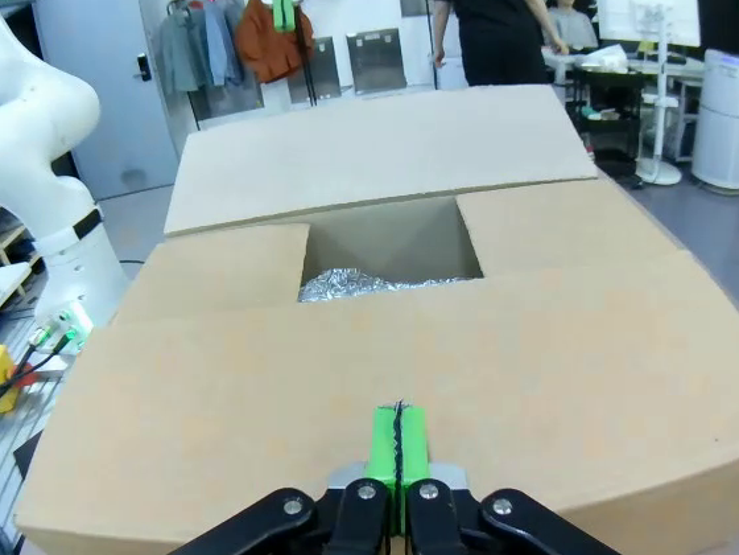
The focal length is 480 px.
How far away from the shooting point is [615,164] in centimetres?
255.3

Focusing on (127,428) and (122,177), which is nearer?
(127,428)

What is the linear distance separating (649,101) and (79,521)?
3.185m

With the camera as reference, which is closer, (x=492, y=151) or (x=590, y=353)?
(x=590, y=353)

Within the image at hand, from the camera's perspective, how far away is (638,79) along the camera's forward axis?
2.245m

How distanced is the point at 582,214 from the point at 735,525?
21.4 cm

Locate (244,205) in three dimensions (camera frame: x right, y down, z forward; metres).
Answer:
(-0.096, -0.056, 0.357)

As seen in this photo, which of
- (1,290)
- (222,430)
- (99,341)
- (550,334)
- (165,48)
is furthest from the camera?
(165,48)

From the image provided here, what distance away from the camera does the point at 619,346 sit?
0.181 m

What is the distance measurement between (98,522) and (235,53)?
13.062 ft

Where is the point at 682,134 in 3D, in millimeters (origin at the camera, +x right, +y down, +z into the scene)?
(2188, -1034, 2747)

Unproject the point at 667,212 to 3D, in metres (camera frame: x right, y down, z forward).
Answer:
(1.660, -0.385, 2.301)

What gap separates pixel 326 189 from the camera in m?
0.354

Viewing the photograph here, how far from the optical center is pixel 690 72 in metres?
2.452

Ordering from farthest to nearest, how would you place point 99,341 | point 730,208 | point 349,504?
1. point 730,208
2. point 99,341
3. point 349,504

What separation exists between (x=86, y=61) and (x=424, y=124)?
398.7 cm

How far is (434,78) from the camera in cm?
368.5

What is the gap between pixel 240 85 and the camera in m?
3.716

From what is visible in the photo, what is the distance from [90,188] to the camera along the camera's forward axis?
12.390 feet

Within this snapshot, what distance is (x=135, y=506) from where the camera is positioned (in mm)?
145

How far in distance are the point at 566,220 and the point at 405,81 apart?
389.2 cm

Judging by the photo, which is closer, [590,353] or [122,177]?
[590,353]

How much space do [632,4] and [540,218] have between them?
2.902 m
